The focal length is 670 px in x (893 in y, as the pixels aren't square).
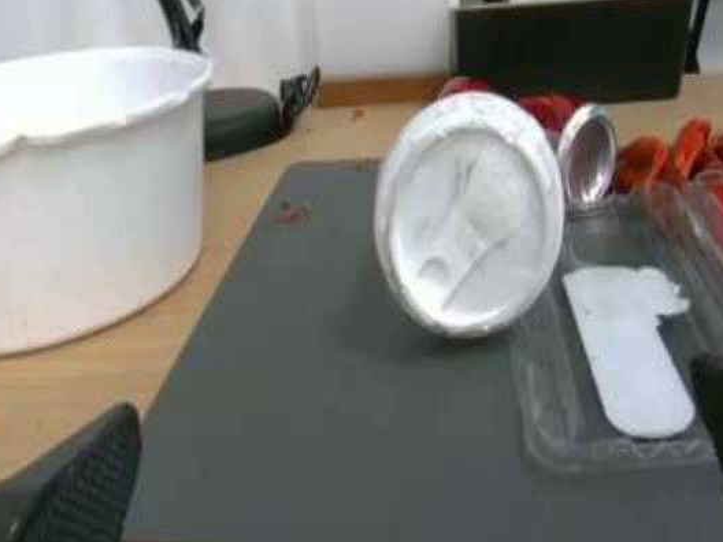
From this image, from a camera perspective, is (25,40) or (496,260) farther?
(25,40)

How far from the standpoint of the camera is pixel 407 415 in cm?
28.7

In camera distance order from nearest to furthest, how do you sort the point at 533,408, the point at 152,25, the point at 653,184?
the point at 533,408
the point at 653,184
the point at 152,25

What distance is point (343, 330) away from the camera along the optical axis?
0.353 meters

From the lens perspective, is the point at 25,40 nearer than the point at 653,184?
No

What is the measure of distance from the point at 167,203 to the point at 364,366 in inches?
5.76

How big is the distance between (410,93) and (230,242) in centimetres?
35.8

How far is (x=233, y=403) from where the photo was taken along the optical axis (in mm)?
308

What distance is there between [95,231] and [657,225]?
1.039ft

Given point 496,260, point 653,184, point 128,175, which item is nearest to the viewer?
point 496,260

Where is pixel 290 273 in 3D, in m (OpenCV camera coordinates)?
(-0.044, 0.002, 0.419)

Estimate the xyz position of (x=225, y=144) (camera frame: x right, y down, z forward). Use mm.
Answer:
(-130, -89, 642)

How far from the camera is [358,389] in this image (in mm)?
306

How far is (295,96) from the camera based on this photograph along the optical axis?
28.72 inches

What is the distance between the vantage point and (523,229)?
0.304m

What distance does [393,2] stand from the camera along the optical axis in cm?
75.3

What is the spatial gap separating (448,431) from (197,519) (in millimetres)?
104

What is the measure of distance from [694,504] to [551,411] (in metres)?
0.061

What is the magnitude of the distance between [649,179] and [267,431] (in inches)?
10.66

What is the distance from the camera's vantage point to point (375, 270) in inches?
16.12

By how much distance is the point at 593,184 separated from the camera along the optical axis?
17.26 inches

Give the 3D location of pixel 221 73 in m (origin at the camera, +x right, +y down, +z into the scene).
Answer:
(-0.172, -0.180, 0.832)

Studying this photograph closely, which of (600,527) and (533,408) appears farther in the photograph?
(533,408)
